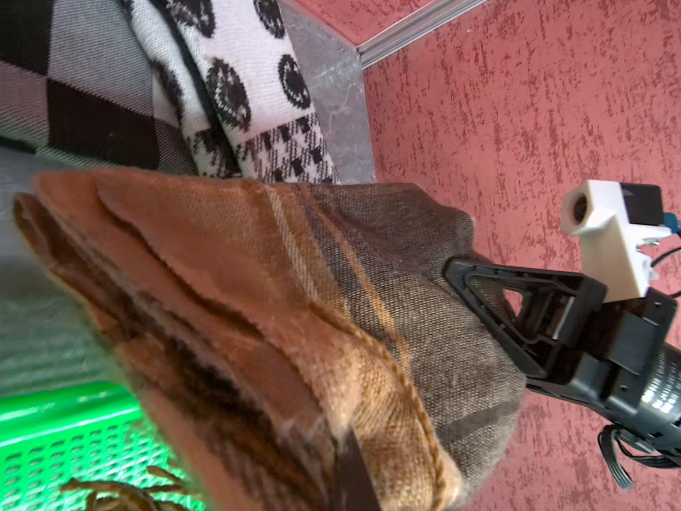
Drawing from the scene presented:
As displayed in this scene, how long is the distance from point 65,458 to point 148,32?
327 millimetres

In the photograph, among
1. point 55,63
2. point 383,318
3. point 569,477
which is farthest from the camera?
point 569,477

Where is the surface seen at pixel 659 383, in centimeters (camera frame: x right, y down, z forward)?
(18.2, 6.8, 20.0)

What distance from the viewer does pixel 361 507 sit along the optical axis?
0.063m

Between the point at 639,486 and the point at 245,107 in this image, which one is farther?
the point at 639,486

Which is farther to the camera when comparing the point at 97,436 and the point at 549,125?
the point at 549,125

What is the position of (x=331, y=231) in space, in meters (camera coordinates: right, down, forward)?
(-0.006, -0.014, 0.203)

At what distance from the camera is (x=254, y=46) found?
1.190 ft

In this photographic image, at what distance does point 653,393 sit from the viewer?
0.200 metres

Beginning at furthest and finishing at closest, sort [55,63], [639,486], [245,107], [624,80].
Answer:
[639,486]
[624,80]
[245,107]
[55,63]

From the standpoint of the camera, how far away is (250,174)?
325mm

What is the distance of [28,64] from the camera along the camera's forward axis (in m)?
0.217

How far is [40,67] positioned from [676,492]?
917 millimetres

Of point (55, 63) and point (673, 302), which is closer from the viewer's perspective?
point (673, 302)

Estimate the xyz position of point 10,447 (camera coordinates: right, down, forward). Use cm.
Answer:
(-22.1, 12.0, 20.6)

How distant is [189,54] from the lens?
0.287m

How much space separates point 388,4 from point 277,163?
43.4cm

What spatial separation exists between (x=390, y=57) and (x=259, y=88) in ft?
1.515

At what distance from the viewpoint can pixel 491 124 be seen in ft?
2.028

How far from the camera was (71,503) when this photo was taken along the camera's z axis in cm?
22.9

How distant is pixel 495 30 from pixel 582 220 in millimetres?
502

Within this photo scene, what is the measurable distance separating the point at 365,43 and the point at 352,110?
18.9cm

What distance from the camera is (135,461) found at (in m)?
0.266
